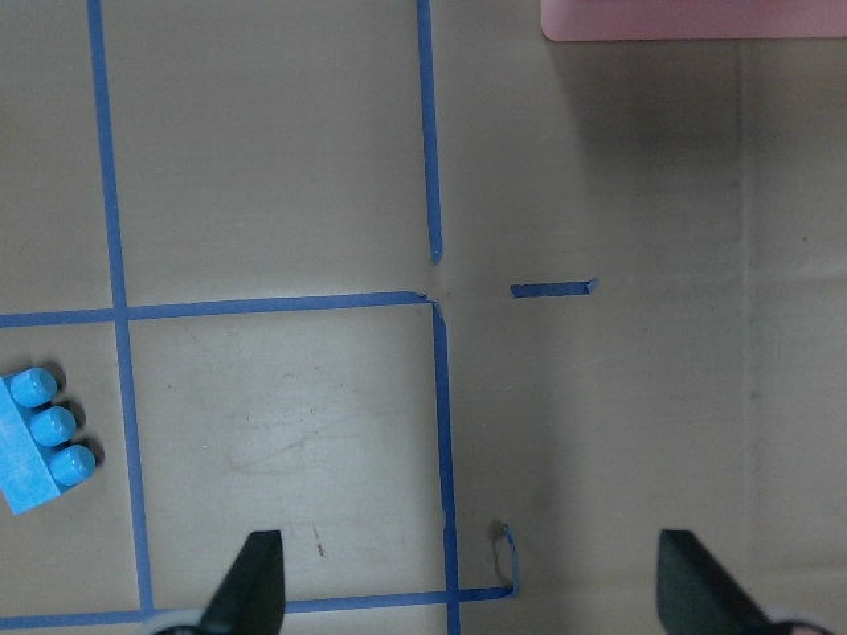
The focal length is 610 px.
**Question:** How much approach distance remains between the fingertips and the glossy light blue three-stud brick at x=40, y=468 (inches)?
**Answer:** 10.7

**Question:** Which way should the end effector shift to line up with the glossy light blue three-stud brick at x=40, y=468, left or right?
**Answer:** left

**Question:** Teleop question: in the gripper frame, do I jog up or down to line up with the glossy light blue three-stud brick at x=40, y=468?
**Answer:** down

